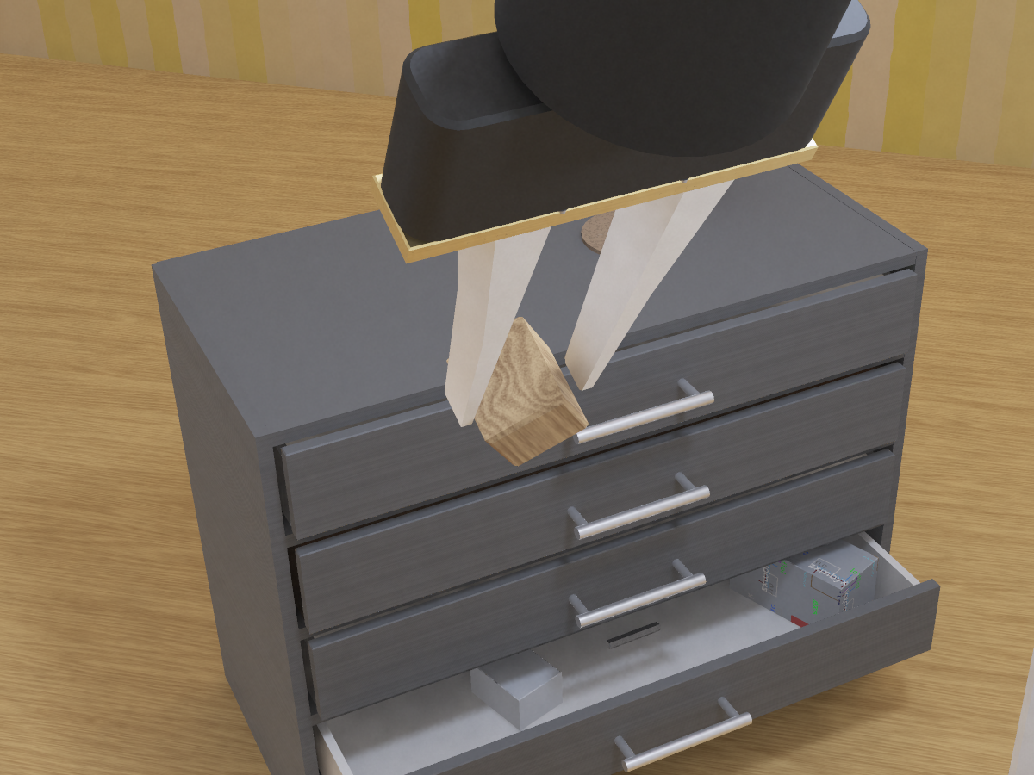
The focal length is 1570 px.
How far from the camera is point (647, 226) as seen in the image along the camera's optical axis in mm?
413

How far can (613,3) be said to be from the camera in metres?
0.30

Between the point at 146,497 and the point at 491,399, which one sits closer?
the point at 491,399

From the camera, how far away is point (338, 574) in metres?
1.24

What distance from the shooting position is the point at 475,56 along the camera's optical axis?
336mm

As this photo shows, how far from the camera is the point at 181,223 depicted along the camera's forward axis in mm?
2556

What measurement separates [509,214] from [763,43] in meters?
0.08

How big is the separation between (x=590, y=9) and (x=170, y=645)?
4.917ft

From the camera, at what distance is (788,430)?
4.561 feet

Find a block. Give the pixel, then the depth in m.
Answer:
(527, 399), 0.460 m

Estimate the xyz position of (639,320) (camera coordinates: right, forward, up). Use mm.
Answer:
(101, 1285, 55)

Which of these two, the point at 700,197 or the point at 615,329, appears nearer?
the point at 700,197

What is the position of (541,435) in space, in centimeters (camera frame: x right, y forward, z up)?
(0.7, 47.1, -1.4)

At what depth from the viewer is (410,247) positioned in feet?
1.18

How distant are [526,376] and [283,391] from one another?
2.532ft

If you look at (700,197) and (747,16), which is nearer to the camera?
(747,16)

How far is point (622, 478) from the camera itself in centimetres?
132.9

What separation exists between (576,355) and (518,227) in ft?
0.37
